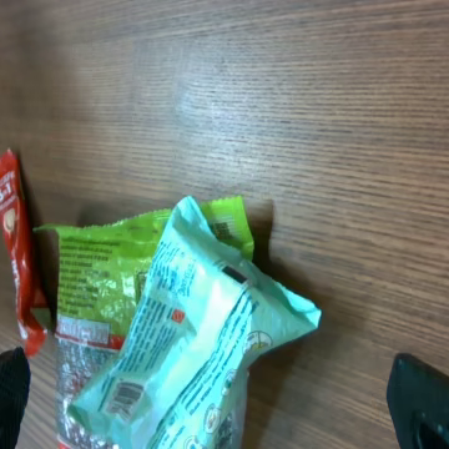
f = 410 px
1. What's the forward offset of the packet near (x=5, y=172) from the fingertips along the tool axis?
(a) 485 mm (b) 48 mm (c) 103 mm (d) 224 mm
(d) 224 mm
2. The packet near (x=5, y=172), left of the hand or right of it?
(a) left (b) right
(a) left
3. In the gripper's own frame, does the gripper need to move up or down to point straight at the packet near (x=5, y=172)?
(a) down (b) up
(a) down
